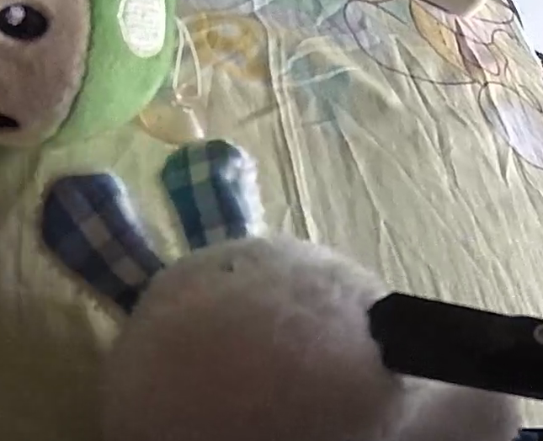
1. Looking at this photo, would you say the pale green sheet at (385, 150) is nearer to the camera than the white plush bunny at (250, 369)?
no
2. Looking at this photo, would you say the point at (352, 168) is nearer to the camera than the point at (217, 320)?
no
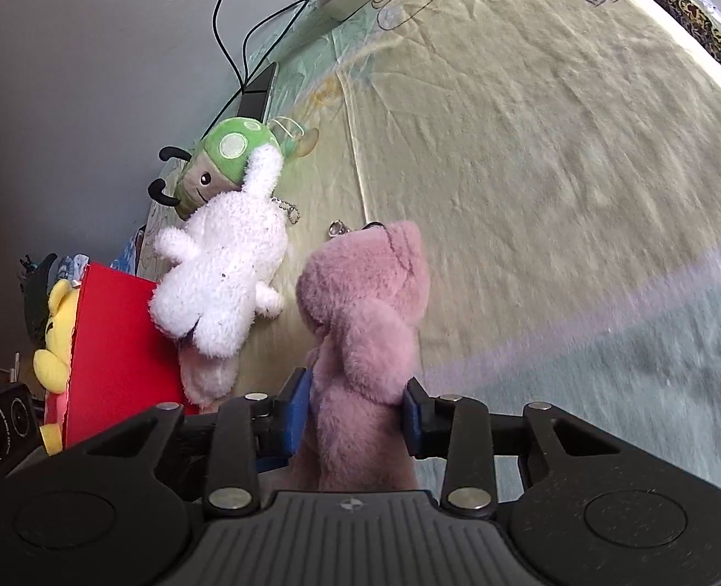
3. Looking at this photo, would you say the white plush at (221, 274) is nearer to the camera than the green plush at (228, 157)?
yes
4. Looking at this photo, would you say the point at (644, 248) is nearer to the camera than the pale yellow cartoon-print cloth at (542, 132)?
yes
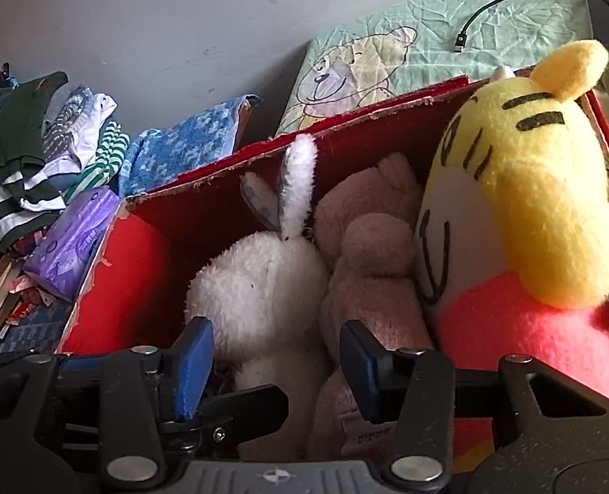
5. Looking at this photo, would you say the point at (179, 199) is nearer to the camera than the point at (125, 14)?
yes
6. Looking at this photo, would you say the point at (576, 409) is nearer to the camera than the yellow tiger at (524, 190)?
yes
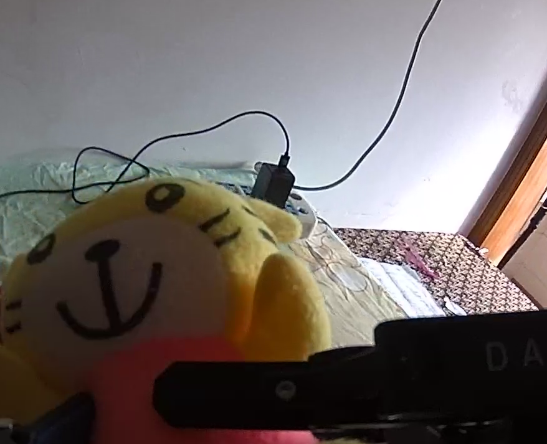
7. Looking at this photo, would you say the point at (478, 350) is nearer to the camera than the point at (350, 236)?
yes
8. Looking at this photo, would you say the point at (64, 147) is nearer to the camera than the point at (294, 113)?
yes
